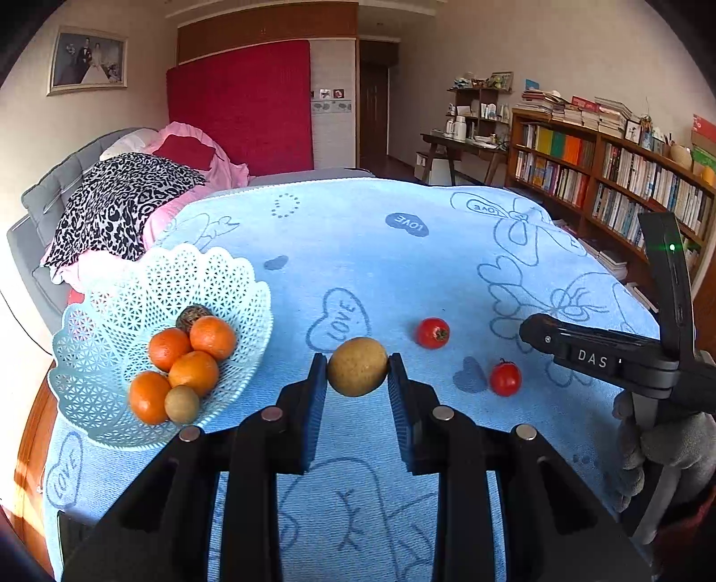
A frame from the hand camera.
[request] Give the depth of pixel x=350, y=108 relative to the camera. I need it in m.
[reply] Looks like 3.065 metres.
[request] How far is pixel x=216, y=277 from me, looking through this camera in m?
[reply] The depth is 0.254 metres.
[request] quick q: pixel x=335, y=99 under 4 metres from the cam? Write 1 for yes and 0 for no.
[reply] 1
